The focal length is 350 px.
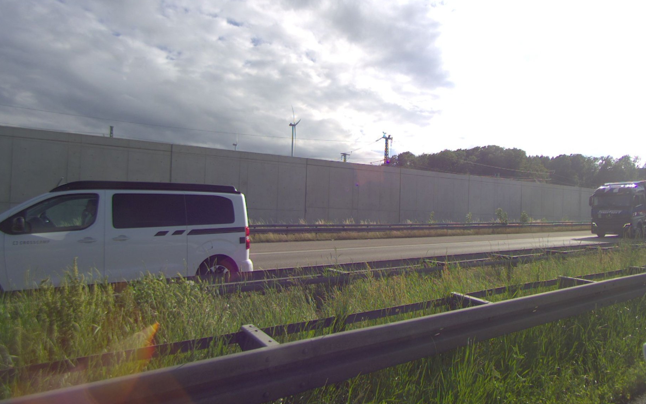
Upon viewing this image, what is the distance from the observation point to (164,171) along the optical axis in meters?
22.5

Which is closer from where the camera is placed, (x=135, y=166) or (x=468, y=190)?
(x=135, y=166)

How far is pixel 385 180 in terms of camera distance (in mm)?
32041

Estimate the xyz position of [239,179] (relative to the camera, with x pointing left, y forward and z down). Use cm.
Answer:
(599, 2506, -155)

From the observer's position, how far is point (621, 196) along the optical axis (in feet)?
88.8

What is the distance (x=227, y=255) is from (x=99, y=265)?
2.00 m

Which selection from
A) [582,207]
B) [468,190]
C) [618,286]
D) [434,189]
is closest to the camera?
[618,286]

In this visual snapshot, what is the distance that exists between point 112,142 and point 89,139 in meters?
1.19

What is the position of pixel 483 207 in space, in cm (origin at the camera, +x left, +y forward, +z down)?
(-1823, 3948, 62)

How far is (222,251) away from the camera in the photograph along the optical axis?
20.6 ft

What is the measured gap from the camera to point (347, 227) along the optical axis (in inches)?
885

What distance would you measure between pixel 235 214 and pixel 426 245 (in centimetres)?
1172

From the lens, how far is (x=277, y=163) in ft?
87.1

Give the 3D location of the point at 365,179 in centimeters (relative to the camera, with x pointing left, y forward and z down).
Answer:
(-379, 3090, -192)

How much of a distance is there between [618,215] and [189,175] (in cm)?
3096

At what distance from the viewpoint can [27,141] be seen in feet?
62.3

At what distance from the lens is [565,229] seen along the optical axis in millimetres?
31038

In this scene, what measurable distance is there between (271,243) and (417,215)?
96.3 feet

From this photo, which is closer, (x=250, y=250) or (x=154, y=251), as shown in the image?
(x=154, y=251)

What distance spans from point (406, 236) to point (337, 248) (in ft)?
30.9

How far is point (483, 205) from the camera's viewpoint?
3948cm

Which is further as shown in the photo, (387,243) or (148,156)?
(148,156)

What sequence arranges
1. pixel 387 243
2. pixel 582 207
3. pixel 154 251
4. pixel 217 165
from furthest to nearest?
pixel 582 207 > pixel 217 165 > pixel 387 243 > pixel 154 251
